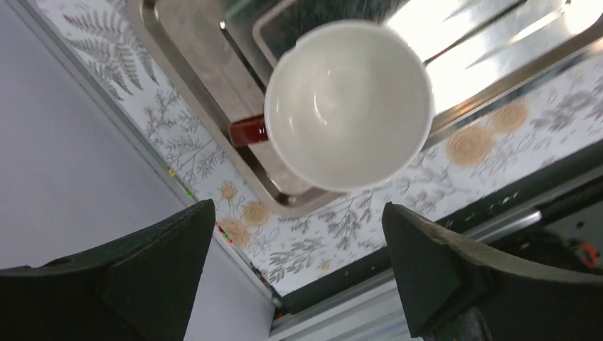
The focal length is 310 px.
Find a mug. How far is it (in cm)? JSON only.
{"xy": [344, 122], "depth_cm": 26.9}
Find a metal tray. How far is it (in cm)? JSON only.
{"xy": [493, 45], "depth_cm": 25.0}
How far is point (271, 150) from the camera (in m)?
0.30
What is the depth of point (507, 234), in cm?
30.5
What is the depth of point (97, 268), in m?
0.07
